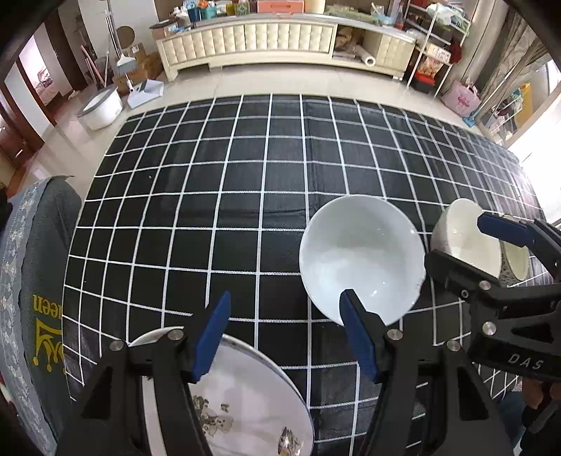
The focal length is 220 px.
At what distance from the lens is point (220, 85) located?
102.7 centimetres

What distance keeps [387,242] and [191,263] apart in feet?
0.658

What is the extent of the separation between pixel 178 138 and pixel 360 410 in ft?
1.404

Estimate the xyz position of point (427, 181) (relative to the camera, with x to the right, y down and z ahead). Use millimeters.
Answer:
(216, -80, 264)

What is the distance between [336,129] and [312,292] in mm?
249

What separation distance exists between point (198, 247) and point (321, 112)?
0.907 feet

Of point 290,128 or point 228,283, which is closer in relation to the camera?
point 228,283

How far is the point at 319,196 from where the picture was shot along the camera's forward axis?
245mm

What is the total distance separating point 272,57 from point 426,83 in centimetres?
115.7

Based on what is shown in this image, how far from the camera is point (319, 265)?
0.597ft

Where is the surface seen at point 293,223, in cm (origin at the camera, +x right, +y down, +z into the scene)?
(1.1, -1.3, 23.2)

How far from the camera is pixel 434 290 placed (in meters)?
0.206

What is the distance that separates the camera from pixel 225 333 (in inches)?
7.42

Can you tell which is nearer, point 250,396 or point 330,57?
point 250,396

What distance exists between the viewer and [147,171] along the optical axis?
10.10 inches

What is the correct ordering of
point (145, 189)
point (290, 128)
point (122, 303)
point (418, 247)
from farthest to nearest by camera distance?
point (290, 128) > point (145, 189) > point (122, 303) > point (418, 247)

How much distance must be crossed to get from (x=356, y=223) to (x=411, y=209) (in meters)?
0.115

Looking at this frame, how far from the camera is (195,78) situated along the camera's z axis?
1.082 metres

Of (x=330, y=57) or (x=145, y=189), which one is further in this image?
(x=330, y=57)

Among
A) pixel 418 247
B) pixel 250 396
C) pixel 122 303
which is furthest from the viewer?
pixel 122 303

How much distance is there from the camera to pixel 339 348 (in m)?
0.185

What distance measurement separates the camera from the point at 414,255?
0.170 m

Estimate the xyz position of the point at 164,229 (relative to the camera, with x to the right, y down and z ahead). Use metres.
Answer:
(-0.141, -0.007, 0.225)
